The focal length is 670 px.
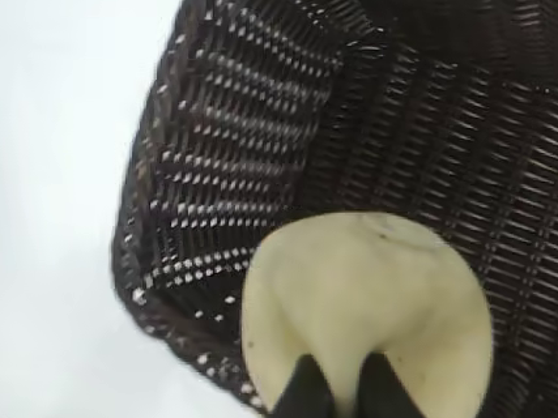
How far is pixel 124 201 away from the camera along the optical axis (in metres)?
0.30

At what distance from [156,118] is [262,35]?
2.43 inches

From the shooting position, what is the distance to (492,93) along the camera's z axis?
315 mm

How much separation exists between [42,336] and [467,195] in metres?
0.30

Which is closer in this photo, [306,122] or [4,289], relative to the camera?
[306,122]

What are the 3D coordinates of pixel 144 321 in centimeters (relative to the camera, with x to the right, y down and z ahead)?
(-5.7, 4.8, 28.7)

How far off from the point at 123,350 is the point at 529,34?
0.975 feet

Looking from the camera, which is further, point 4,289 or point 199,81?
point 4,289

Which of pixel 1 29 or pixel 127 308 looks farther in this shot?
pixel 1 29

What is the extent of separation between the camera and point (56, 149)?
46.6cm

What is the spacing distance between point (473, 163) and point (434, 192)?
23 mm

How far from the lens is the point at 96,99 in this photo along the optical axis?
1.493 feet

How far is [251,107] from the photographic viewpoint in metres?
0.32

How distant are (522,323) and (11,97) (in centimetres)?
37.7

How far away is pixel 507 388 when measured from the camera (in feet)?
0.93

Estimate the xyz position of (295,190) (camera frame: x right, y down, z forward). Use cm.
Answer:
(0.9, -1.0, 35.6)

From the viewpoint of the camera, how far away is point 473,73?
0.32m

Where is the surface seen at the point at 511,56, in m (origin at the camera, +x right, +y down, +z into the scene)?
(0.102, -0.067, 0.292)

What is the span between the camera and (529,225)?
11.78 inches

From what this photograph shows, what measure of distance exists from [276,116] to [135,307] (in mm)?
114

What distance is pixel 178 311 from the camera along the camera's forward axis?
288 millimetres
